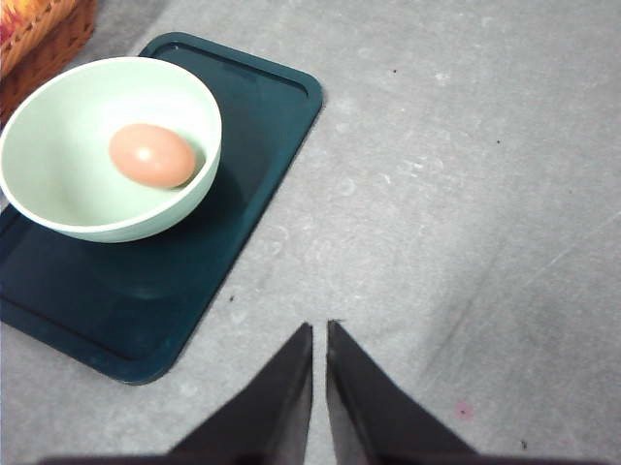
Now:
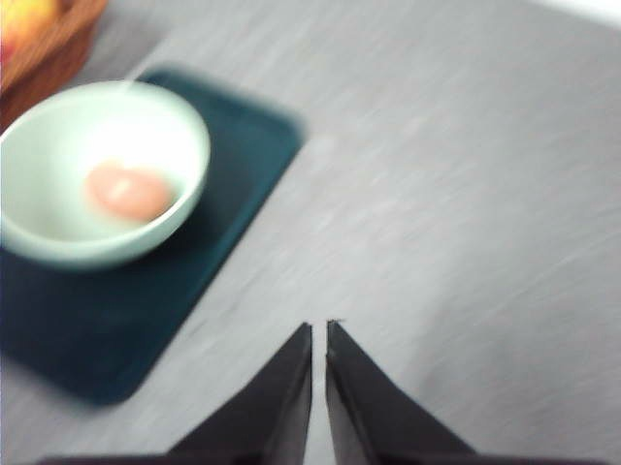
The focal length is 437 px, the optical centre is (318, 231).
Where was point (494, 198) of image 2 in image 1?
[529, 154]
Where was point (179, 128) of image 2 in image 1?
[195, 96]
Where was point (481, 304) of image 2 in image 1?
[518, 269]
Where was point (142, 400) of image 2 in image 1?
[178, 376]
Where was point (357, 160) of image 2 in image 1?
[382, 120]
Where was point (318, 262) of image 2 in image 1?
[346, 231]
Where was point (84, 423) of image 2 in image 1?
[123, 401]
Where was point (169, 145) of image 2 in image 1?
[185, 115]
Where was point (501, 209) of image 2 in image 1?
[537, 167]
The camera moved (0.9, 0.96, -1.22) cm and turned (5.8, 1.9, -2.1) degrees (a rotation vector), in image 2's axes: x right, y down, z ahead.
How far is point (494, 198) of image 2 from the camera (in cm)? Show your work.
Match in image 1: (529, 154)
Lens distortion: small
Without the rotation = (529, 154) rotated by (-5.8, -1.9, 2.1) degrees = (511, 207)
Parallax in x = 511 − 494 = 17 px
Pixels from centre = 511 − 318 = 193 px
Depth = (focal length × move right − pixels from centre × move ahead) ÷ parallax = (437 × 0.9 − 193 × (-1.22)) ÷ 17 = (393.3 − (-235.46)) ÷ 17 = 628.76 ÷ 17 = 37.0 cm
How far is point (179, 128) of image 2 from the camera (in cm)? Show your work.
Match in image 1: (195, 96)
Lens distortion: small
Without the rotation = (195, 96) rotated by (-5.8, -1.9, 2.1) degrees = (187, 138)
Parallax in y = 138 − 128 = 10 px
Pixels from centre = 138 − 231 = -93 px
Depth = (focal length × move down − pixels from centre × move ahead) ÷ parallax = (437 × 0.96 − (-93) × (-1.22)) ÷ 10 = (419.52 − 113.46) ÷ 10 = 306.06 ÷ 10 = 30.6 cm
